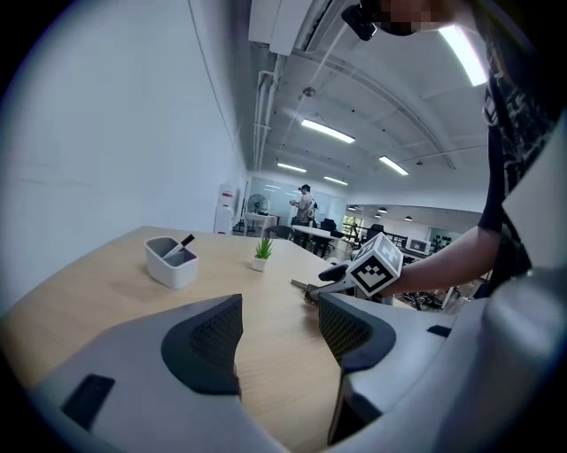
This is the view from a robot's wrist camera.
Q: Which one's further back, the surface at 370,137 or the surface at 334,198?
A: The surface at 334,198.
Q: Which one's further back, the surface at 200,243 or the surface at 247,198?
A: The surface at 247,198.
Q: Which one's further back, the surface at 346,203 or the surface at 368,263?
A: The surface at 346,203.
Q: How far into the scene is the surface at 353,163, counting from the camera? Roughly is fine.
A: 4.8 m.
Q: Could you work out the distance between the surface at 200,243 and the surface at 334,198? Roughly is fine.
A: 5.6 m.
